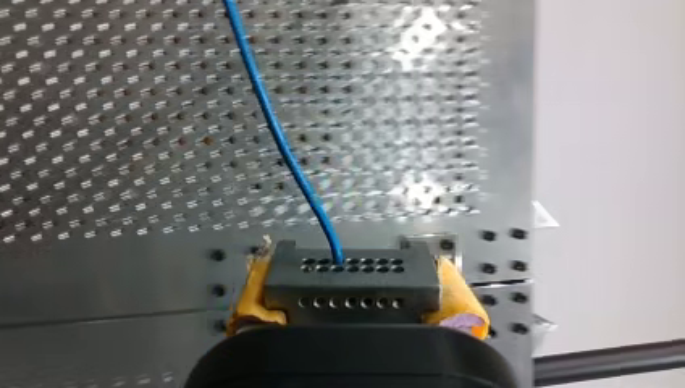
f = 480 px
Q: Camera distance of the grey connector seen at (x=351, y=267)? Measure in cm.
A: approximately 11.7 centimetres
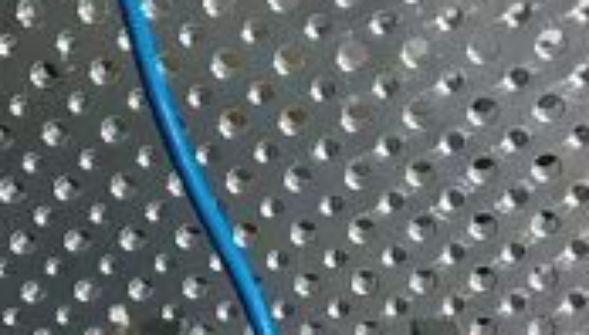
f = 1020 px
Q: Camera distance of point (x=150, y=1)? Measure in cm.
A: approximately 32.3 centimetres
